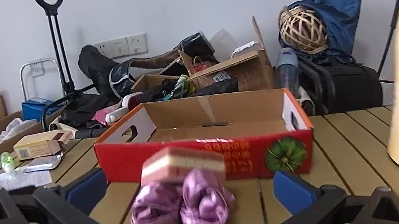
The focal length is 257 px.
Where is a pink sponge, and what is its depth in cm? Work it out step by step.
Location: (183, 164)
Edges: (182, 148), (183, 179)
Span in pixels = sqrt((183 - 182)**2 + (179 - 148)**2) = 31 px
True span ~ 3.4 cm
Distance = focal length * true span / span in pixels = 257 * 3.4 / 31 = 28.2 cm
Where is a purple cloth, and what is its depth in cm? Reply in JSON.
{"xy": [203, 205], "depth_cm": 25.4}
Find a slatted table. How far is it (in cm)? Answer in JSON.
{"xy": [346, 137], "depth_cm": 41.7}
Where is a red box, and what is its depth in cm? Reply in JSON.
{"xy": [247, 160], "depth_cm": 34.8}
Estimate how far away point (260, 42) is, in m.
0.732
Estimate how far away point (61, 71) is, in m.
0.928
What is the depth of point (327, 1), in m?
0.849
